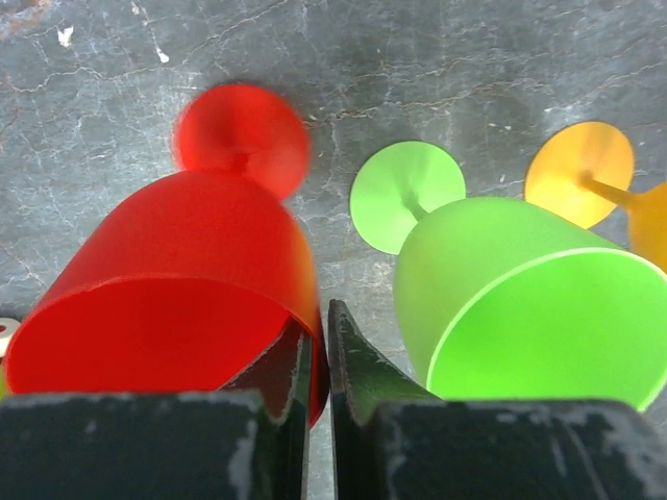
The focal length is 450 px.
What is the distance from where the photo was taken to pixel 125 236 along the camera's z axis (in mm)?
108

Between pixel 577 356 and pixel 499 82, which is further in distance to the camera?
pixel 499 82

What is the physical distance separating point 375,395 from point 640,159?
0.307m

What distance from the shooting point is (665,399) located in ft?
1.292

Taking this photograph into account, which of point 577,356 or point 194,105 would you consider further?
point 194,105

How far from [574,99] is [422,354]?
21.9 cm

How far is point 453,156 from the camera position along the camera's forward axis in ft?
0.913

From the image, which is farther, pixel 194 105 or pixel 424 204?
pixel 424 204

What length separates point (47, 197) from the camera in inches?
10.14

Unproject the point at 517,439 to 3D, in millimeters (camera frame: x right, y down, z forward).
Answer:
(13, 13, 32)

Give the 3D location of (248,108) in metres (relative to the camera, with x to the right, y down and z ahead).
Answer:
(-0.046, -0.077, 0.244)

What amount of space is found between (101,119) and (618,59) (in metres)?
0.300

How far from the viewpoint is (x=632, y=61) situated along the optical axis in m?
0.268

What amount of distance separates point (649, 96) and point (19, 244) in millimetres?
395

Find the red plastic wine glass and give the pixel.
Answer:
(184, 260)

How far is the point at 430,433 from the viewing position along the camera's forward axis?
0.032 meters

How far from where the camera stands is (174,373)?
14.5 centimetres

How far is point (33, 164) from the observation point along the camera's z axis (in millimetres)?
249
